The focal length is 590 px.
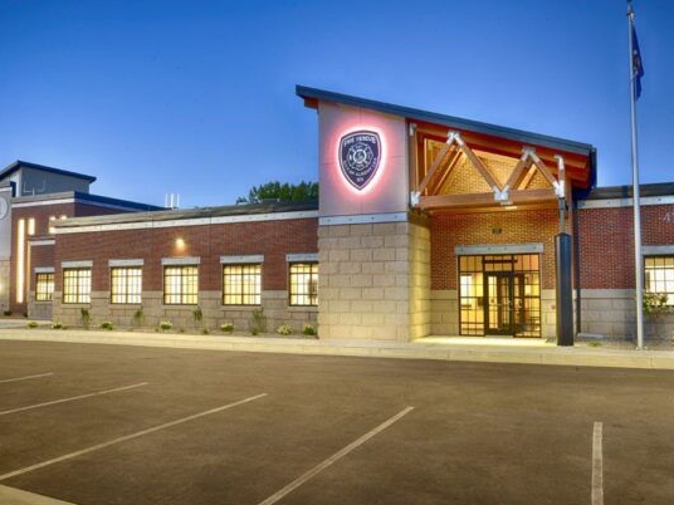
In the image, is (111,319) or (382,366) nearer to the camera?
(382,366)

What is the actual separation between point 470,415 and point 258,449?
136 inches

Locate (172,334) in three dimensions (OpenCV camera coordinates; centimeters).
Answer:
(-631, 317, 2242)

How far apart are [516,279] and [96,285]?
19.5 meters

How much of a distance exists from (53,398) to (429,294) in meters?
14.2

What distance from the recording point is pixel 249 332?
77.4ft

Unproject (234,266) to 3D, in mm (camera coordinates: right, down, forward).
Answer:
(-4375, 624, 24969)

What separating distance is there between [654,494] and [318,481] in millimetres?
3129

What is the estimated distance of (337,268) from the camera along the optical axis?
20.3m

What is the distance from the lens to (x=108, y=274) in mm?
28089

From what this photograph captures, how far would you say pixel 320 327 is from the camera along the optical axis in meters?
20.5

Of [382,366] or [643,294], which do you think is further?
[643,294]

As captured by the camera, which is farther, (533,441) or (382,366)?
(382,366)

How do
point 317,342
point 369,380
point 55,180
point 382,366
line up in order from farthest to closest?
point 55,180
point 317,342
point 382,366
point 369,380

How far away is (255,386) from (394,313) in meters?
8.79

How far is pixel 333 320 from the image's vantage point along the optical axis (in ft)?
66.6

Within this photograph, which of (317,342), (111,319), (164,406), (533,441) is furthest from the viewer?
(111,319)

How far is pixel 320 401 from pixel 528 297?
42.7 ft

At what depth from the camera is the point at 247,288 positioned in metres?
24.6

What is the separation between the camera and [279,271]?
936 inches

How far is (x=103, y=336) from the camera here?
21867mm

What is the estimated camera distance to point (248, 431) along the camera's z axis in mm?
7710

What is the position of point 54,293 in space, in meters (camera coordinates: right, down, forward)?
(-14.12, 2.05, 29.06)
